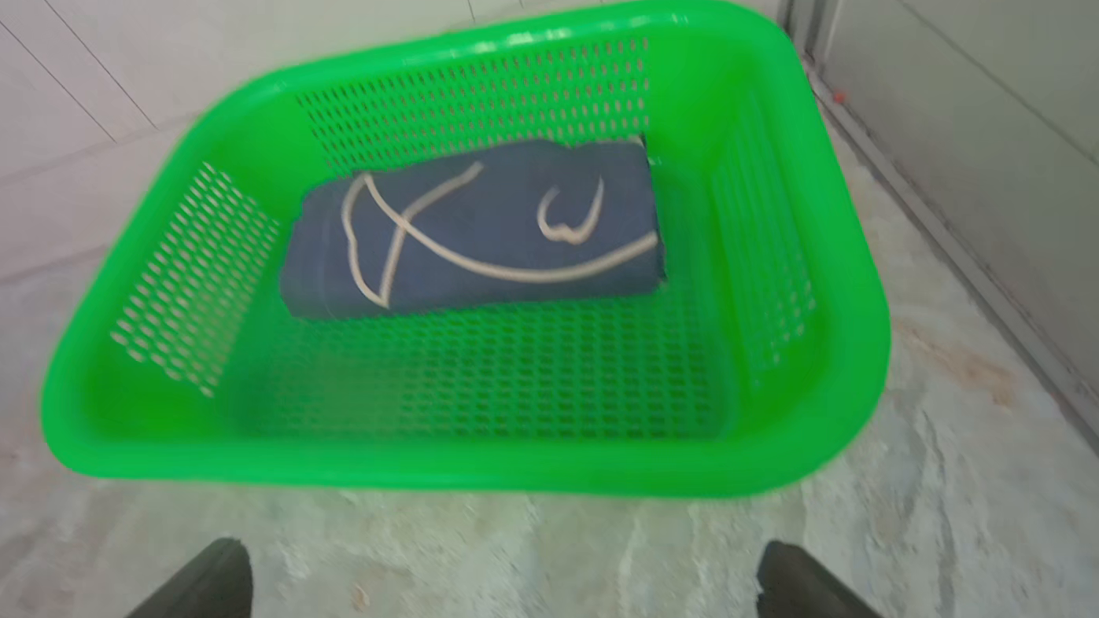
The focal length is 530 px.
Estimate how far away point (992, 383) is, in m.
0.253
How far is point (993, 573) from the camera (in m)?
0.216
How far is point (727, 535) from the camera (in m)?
0.245
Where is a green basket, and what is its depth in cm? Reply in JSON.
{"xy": [425, 465], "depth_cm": 20.1}
